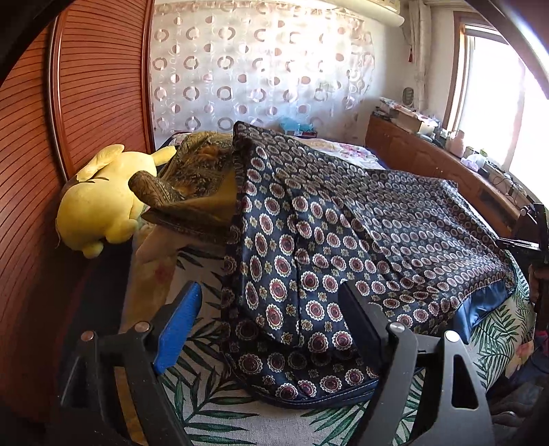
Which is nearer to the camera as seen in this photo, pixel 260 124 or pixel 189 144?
pixel 189 144

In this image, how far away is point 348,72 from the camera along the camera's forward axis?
5.043 feet

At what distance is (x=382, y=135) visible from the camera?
5.872 feet

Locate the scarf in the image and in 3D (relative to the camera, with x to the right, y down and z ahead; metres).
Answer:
(343, 233), at (0.067, 0.002, 0.185)

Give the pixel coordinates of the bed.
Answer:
(212,422)

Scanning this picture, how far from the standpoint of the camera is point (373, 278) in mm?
164

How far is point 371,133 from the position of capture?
1951 mm

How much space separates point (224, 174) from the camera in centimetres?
23.3

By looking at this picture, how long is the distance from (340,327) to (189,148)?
0.28m

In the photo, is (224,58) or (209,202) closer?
(209,202)

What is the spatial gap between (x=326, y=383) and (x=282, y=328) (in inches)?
2.12

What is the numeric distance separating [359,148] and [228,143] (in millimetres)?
1460

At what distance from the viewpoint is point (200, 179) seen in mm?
223

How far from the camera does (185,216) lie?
165 mm

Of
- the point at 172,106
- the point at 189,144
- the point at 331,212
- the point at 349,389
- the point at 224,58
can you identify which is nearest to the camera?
the point at 349,389

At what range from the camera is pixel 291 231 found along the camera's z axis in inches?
6.54

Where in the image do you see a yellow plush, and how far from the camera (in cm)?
[99, 202], 35.3 cm

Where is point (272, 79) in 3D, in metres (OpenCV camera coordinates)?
(0.037, -1.386, 1.581)

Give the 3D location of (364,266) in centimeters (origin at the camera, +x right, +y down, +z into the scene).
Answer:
(8.3, 3.0, 17.1)

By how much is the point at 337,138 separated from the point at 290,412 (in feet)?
7.57
